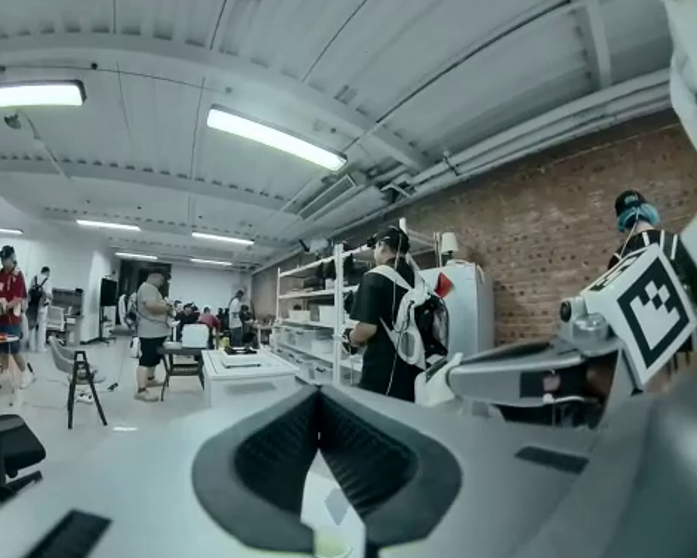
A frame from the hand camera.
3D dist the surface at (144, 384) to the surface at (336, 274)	271cm
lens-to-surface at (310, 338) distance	300cm
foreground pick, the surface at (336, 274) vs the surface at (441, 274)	The surface at (441, 274)
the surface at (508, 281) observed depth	180cm
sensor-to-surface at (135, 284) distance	397cm
